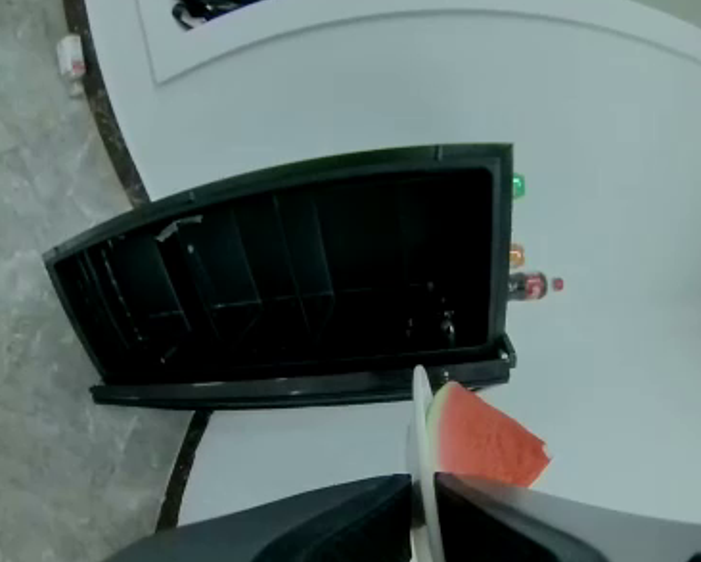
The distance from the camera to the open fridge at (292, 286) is 87.6 cm.
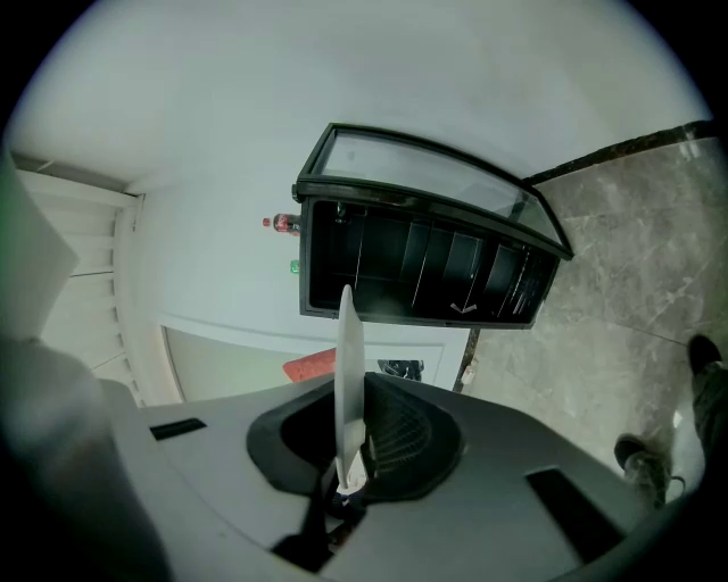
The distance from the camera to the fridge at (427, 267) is 82.3 cm.
